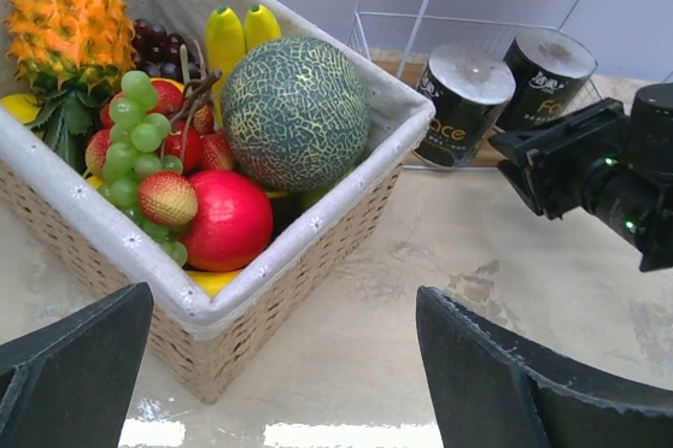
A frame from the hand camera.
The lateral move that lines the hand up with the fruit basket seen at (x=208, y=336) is forty-seven millimetres to the left.
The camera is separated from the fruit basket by two hundred sixty-three millimetres.
